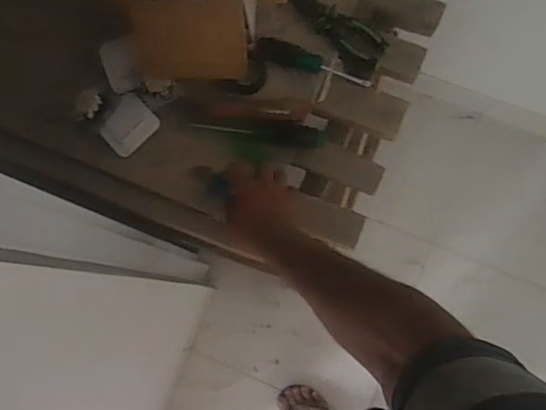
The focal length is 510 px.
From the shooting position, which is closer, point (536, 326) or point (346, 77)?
point (346, 77)

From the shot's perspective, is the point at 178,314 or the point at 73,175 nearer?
the point at 73,175

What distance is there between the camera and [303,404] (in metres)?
1.237

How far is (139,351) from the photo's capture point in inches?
50.00

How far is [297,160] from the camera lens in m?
0.750

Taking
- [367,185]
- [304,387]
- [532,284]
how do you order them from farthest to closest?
[532,284] → [304,387] → [367,185]

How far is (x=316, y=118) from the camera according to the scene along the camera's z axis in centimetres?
76.9

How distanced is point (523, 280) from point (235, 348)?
801mm

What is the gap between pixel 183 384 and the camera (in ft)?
4.211

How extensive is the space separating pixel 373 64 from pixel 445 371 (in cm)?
52.4

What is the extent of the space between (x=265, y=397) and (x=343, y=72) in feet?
2.817

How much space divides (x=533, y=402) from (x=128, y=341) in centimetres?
113.8

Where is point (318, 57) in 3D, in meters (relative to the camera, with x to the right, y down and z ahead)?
(0.066, -0.213, 0.741)

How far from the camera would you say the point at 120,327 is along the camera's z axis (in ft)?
4.129

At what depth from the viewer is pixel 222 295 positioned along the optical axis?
1299 millimetres

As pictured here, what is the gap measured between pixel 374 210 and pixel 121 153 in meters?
0.793

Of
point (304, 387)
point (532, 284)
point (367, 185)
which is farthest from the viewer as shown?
point (532, 284)

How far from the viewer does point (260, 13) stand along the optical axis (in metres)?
0.789

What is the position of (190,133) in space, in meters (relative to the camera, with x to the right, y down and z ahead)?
(-0.125, -0.108, 0.766)

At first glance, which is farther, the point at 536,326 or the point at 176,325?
the point at 536,326

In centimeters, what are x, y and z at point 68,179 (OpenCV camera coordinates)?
(-30.8, -3.8, 75.0)

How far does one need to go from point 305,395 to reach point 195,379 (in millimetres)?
279

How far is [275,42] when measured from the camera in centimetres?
74.3
